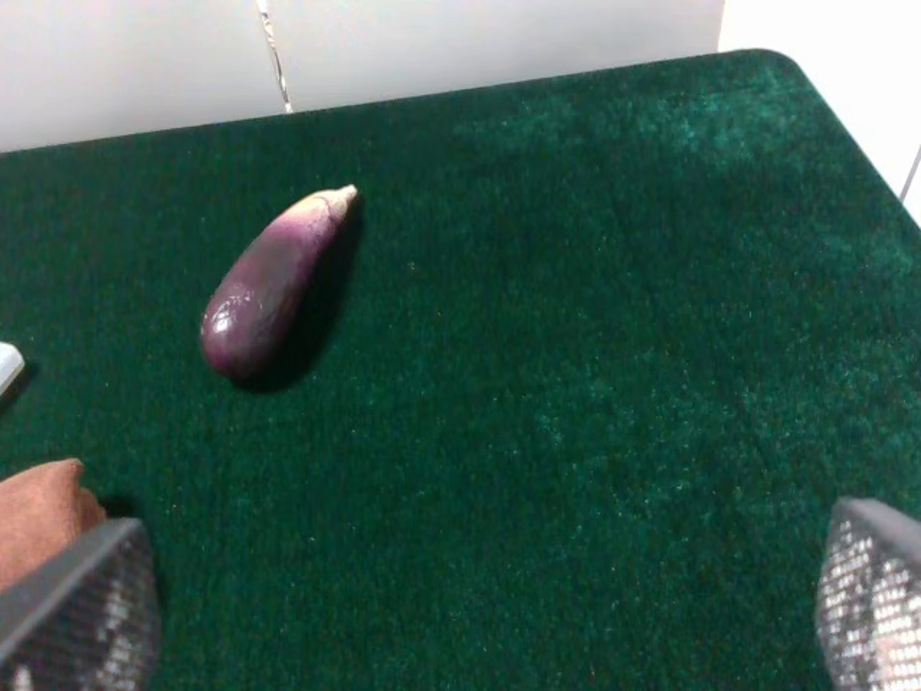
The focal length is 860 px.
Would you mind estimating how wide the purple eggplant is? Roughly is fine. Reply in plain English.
Edge to edge, the purple eggplant spans 4 cm.

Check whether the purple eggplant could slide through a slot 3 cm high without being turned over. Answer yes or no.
No.

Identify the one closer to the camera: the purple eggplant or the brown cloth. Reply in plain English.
Of the purple eggplant and the brown cloth, nearest the camera position is the brown cloth.

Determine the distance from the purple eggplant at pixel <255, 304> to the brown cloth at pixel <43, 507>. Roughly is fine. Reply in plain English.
The segment joining the purple eggplant at pixel <255, 304> and the brown cloth at pixel <43, 507> has a length of 15 cm.

